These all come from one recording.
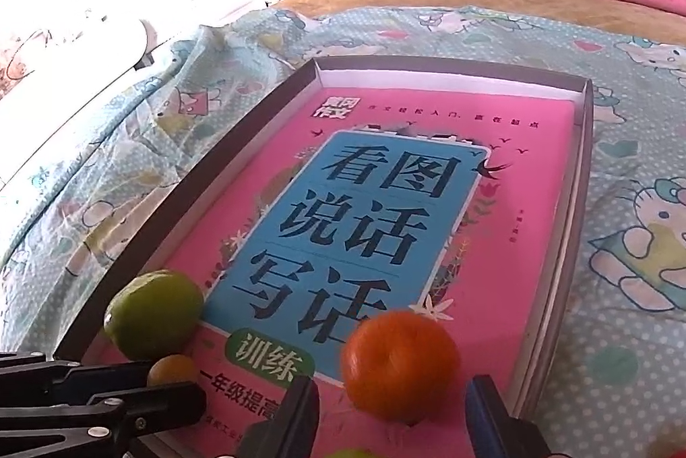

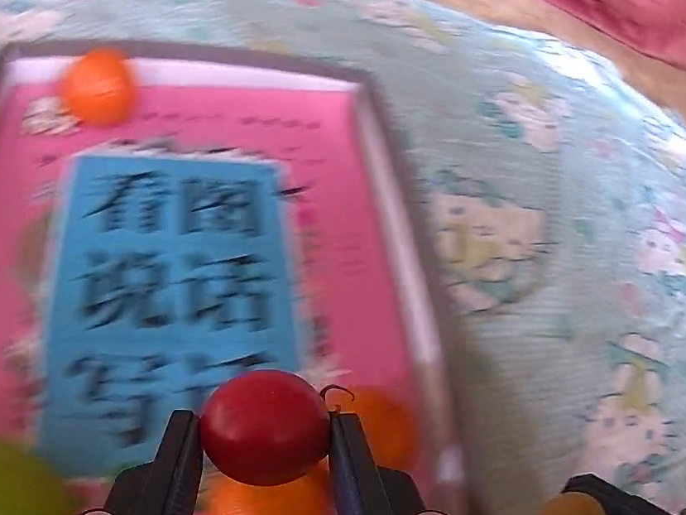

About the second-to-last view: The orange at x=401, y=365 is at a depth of 13.7 cm.
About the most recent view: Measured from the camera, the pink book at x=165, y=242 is 23.1 cm away.
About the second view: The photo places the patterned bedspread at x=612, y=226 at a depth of 33.8 cm.
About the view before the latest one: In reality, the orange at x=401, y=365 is 4.1 cm wide.
